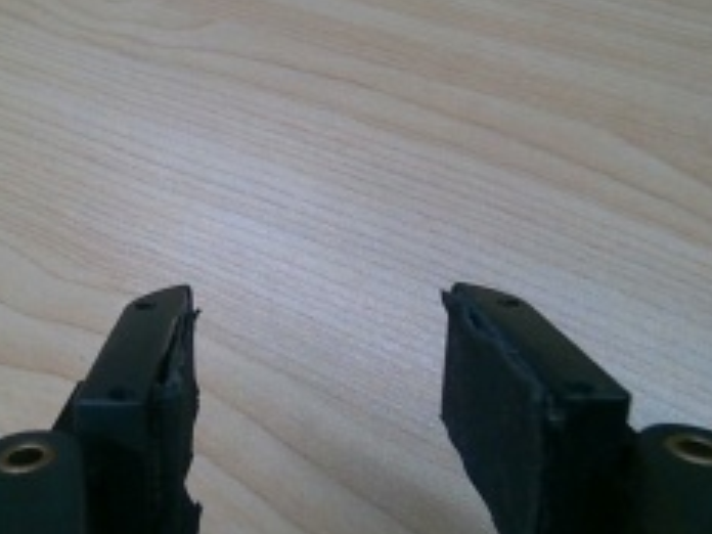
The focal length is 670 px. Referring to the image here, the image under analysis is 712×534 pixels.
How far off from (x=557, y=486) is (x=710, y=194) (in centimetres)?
12.3

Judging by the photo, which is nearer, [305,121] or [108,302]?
[108,302]

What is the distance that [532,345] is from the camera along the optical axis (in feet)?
0.282

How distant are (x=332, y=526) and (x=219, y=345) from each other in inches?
1.98

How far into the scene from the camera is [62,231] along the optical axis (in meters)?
0.181

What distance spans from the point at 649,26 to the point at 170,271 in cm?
15.1

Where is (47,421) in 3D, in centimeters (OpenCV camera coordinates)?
(-7.5, 3.8, 15.2)

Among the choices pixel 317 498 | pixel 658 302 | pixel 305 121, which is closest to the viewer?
pixel 317 498

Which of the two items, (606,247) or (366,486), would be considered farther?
(606,247)

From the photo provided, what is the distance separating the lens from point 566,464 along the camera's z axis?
0.247 feet

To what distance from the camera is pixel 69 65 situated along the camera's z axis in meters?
0.216

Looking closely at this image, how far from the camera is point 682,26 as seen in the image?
0.662 feet

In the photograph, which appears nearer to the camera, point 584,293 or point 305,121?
point 584,293

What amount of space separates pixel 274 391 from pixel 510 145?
91mm

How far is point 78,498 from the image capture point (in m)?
0.057

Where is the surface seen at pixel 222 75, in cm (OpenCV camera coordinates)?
(-4.2, -6.0, 20.7)

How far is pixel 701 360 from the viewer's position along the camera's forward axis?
6.02 inches

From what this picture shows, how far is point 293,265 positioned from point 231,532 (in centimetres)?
6.6

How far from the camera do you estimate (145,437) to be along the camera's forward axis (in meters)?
0.067

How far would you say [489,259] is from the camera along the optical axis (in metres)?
0.168

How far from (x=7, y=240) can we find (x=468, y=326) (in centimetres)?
14.4

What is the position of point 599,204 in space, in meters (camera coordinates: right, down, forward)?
(0.059, -0.015, 0.174)

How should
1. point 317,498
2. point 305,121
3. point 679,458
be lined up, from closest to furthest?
1. point 679,458
2. point 317,498
3. point 305,121
